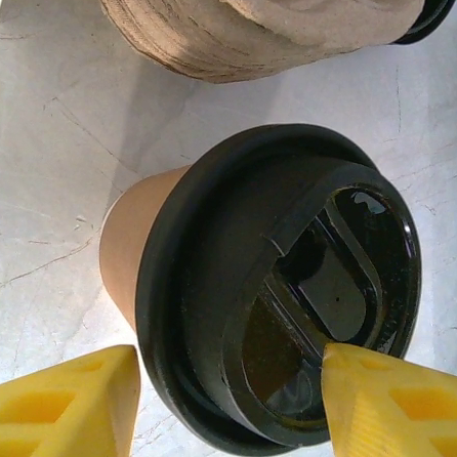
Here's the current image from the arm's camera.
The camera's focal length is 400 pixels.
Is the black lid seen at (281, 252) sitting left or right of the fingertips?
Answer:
right
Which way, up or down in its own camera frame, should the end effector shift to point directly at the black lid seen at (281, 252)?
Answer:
up
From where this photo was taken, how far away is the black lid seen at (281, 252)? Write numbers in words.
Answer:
three inches
